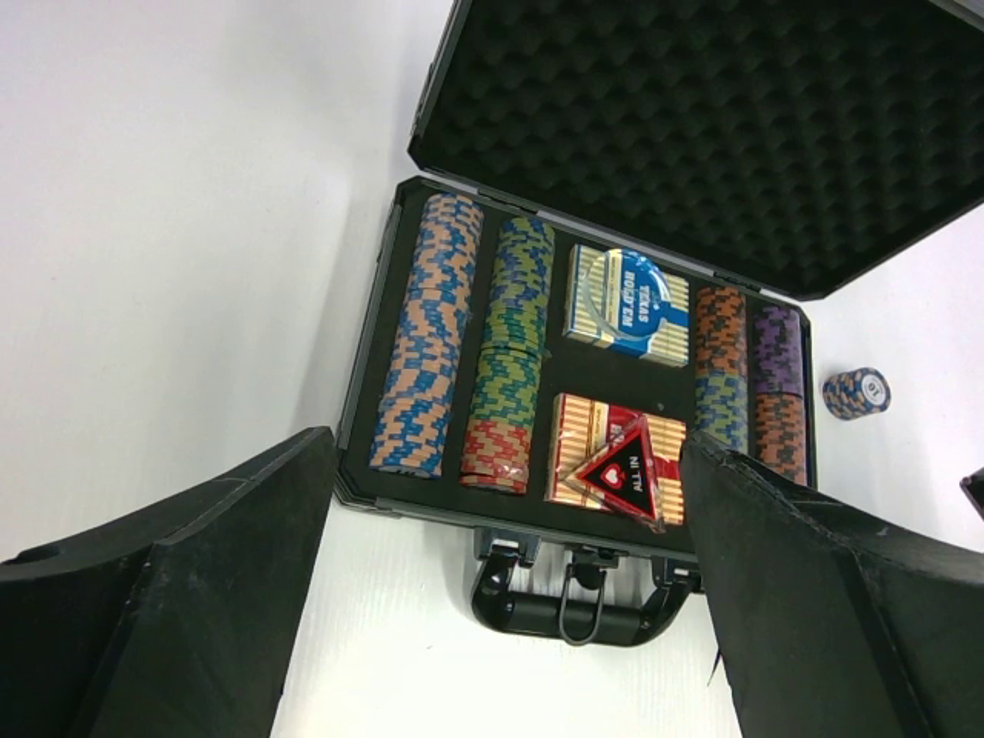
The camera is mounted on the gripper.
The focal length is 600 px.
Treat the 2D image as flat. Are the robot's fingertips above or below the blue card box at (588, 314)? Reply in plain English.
The robot's fingertips appear below the blue card box at (588, 314) in the 2D image.

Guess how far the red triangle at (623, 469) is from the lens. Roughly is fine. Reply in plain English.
From the lens, the red triangle at (623, 469) is about 0.36 m away.

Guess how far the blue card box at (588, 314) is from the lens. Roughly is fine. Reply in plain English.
From the lens, the blue card box at (588, 314) is about 0.39 m away.

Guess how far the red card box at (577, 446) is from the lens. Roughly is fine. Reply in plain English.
From the lens, the red card box at (577, 446) is about 0.36 m away.

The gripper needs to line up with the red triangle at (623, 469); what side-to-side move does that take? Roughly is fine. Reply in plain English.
Centering the tool tip on the red triangle at (623, 469) calls for a sideways translation of 0.07 m to the right.

